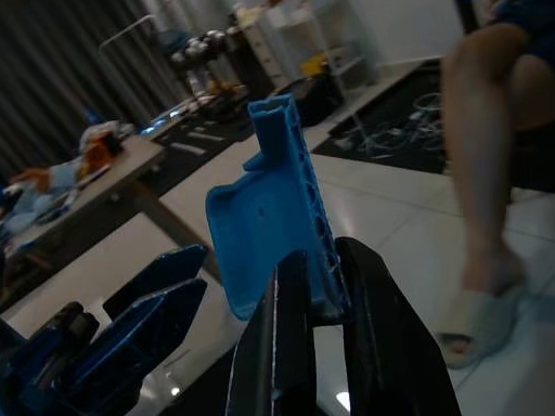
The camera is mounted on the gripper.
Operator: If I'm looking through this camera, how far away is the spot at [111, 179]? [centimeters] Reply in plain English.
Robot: The spot at [111, 179] appears at a camera distance of 117.4 centimeters.
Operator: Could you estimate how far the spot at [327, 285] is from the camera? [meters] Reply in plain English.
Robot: From where the picture was taken, the spot at [327, 285] is about 0.089 meters away.
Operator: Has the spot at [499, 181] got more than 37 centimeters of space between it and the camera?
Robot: yes
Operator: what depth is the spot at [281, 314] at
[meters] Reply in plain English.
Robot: The estimated depth of the spot at [281, 314] from the camera is 0.081 meters.
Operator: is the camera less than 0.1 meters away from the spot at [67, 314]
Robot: no
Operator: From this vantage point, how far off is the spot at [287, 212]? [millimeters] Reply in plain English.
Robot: The z-distance from the camera to the spot at [287, 212] is 148 millimeters.
